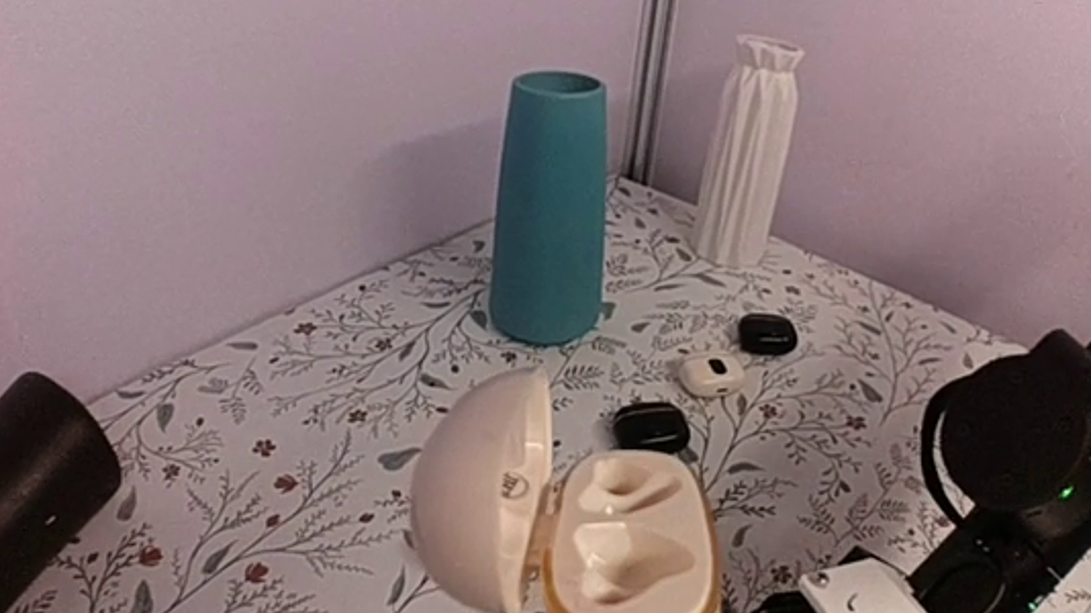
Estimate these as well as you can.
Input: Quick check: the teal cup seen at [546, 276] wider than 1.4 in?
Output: Yes.
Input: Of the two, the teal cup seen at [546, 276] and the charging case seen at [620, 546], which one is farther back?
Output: The teal cup.
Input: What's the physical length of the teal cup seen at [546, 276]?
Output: ~22.2 cm.
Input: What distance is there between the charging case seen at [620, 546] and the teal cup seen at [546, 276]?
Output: ~47.6 cm.
